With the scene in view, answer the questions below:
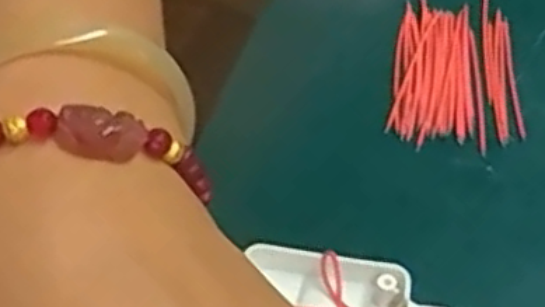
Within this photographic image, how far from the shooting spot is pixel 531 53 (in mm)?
307

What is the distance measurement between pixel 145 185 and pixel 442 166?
0.396ft

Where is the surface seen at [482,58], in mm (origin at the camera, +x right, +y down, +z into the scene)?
(75, -34, 308)

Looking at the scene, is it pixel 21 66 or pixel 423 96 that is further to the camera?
pixel 423 96

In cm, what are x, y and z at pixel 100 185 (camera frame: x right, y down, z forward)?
(-3.4, 0.6, 18.7)

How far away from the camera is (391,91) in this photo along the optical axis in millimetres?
302

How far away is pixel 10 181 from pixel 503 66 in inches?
7.20

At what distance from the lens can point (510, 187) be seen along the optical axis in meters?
0.277

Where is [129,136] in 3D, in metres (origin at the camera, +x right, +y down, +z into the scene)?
(-0.030, -0.004, 0.194)

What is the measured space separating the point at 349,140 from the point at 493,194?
0.050 m

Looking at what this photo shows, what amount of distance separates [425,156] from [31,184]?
0.466ft

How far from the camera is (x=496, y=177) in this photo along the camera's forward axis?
0.915ft

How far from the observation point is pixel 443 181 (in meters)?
0.279

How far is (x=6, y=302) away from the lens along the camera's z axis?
16.9 cm

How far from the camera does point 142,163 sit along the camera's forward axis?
0.645ft

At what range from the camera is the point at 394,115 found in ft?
0.969

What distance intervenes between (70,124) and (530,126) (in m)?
0.163

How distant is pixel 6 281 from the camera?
0.561 ft

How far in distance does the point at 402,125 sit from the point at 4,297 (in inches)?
6.18

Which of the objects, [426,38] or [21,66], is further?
[426,38]
